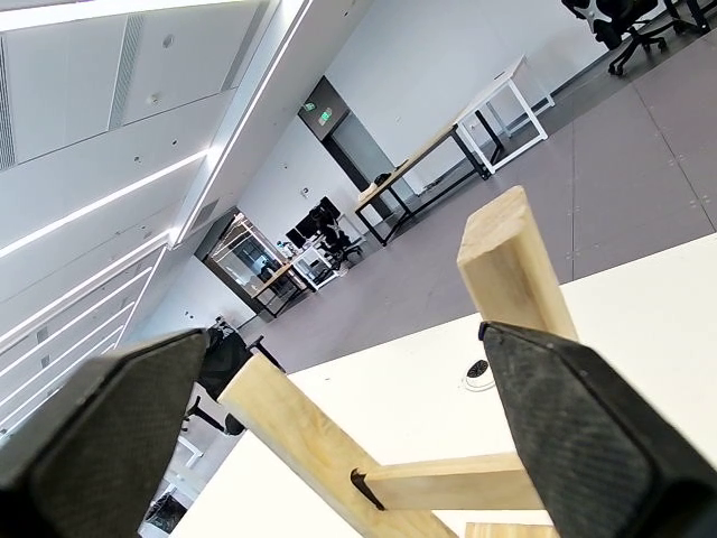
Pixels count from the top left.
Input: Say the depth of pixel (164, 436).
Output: It's roughly 7.5cm from the lens.
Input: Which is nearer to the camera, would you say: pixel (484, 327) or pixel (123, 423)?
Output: Pixel (123, 423) is nearer the lens.
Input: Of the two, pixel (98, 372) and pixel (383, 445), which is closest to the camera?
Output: The nearer one is pixel (98, 372).
